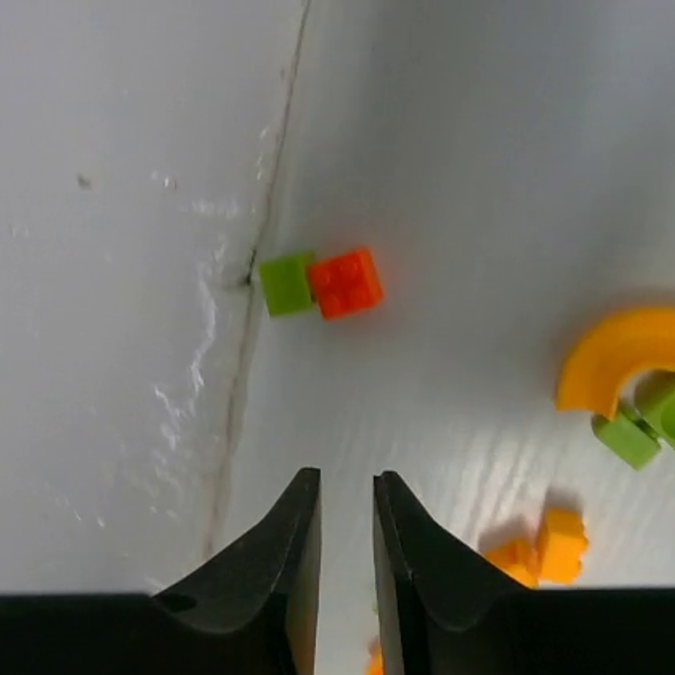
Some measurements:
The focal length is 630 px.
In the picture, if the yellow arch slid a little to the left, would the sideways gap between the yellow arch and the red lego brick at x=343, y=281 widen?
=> No.
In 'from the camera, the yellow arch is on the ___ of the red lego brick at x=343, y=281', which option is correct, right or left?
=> Right.
